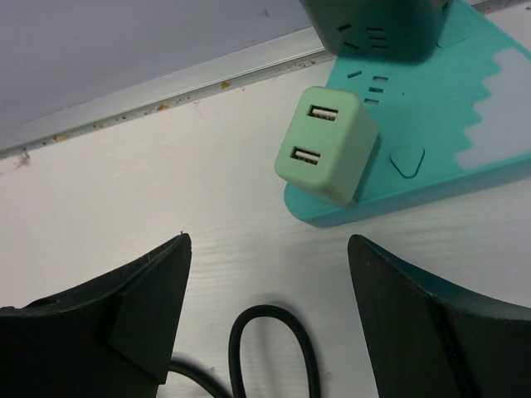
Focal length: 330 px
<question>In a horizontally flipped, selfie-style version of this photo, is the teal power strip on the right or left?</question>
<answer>left</answer>
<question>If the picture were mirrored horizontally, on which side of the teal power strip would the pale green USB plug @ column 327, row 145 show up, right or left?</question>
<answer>right</answer>
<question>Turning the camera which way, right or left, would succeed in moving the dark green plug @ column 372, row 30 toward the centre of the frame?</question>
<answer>right</answer>
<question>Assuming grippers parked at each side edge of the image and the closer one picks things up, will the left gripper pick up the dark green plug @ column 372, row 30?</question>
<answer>no</answer>
